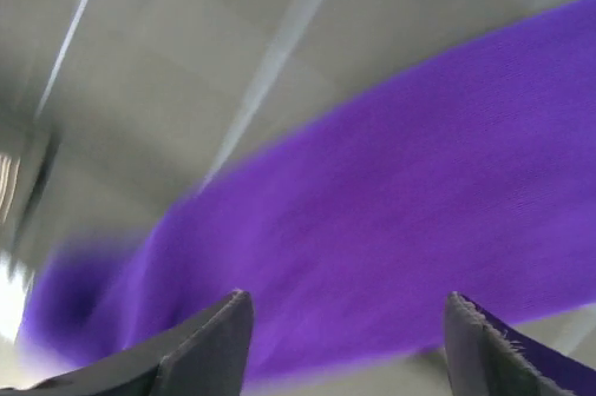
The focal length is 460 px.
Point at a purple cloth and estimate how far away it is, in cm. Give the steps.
Pixel: (537, 171)
Endpoints: (360, 96), (433, 345)
Size in the image = √((433 - 360)² + (345 - 96)²) = 259 px
Real size ≈ 13.5 cm
Distance = focal length · real size / size in the image = 460 · 13.5 / 259 = 24.0 cm
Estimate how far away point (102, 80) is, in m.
0.247
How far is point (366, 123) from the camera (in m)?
0.233
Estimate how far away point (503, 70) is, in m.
0.216
